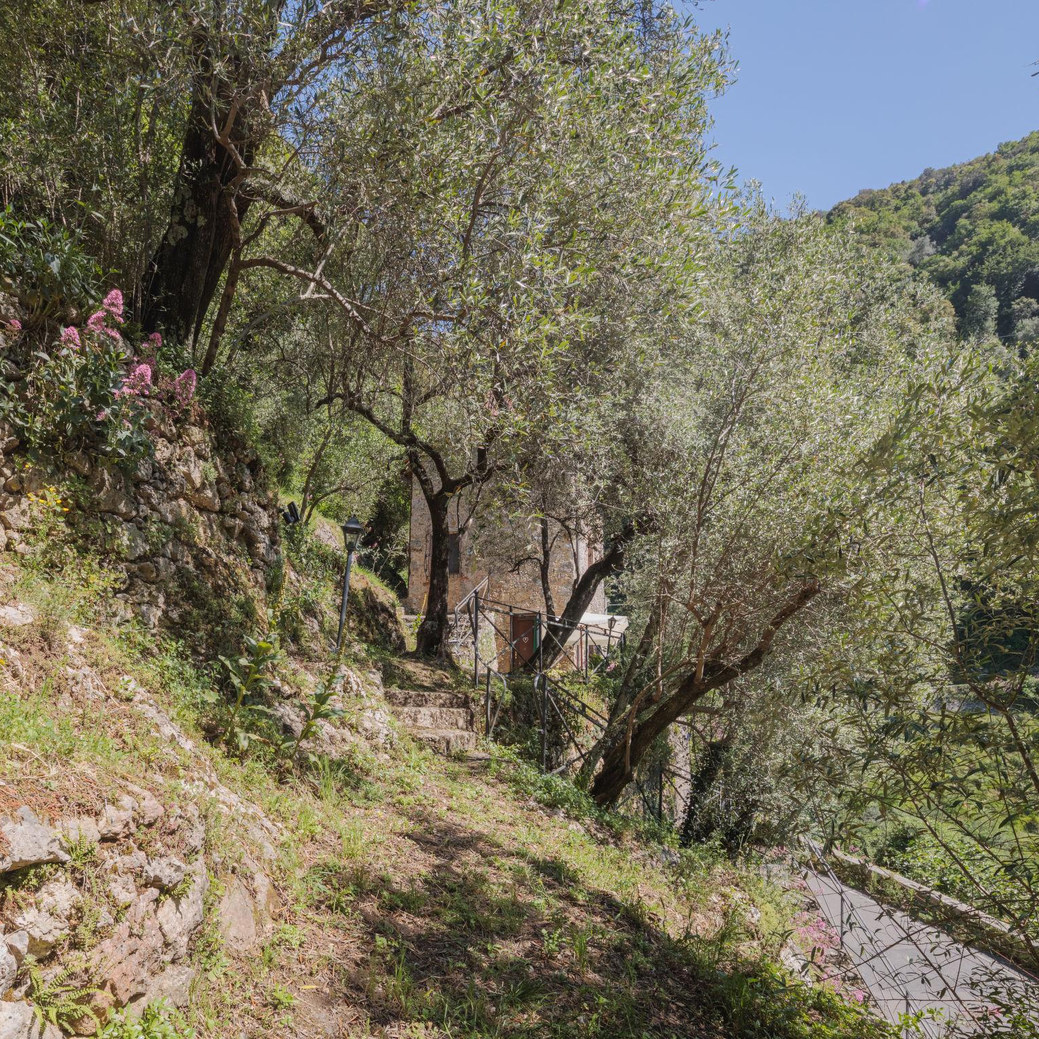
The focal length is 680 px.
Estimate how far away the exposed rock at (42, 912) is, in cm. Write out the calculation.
Opposite edges: (74, 886), (12, 948)
True span ≈ 33.0 cm
Apparent span = √((74 − 12)² + (948 − 886)²) = 88 px
Distance from the camera = focal length × true span ÷ apparent span = 680 × 33.0 ÷ 88 = 255.0 cm
